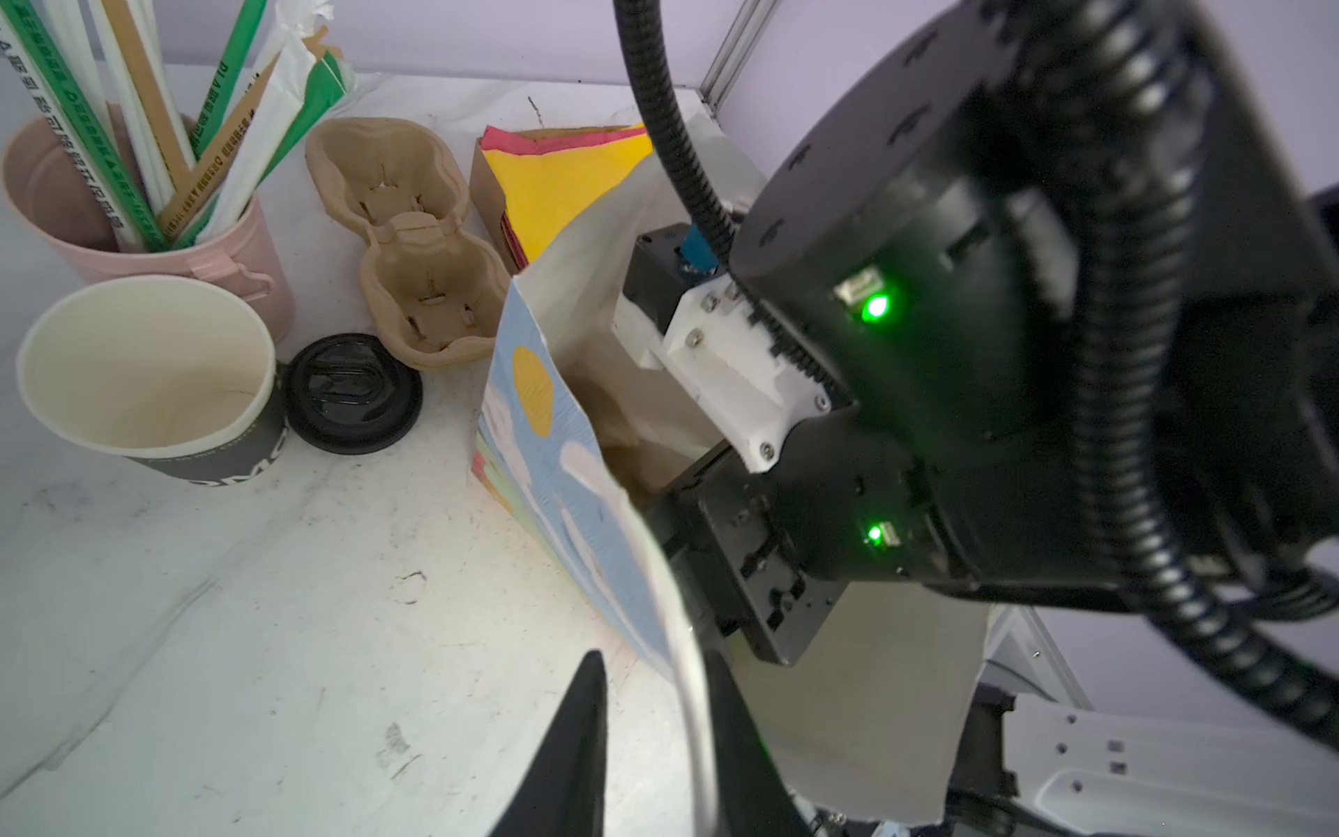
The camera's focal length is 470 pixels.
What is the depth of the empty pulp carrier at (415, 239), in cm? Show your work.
Actual size ~ 21.2 cm
Opposite edges: (365, 117), (467, 363)
Size in pixels = sqrt((467 - 365)**2 + (363 - 117)**2) = 266 px
Depth = focal length * actual size / size in pixels = 470 * 21.2 / 266 = 37.5 cm
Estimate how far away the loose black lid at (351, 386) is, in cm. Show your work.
Actual size ~ 8.7 cm
Opposite edges: (345, 333), (360, 454)
Size in pixels = sqrt((360 - 345)**2 + (454 - 333)**2) = 122 px
Depth = focal length * actual size / size in pixels = 470 * 8.7 / 122 = 33.5 cm
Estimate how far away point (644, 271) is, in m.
0.179
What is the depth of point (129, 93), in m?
0.234
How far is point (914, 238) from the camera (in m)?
0.073
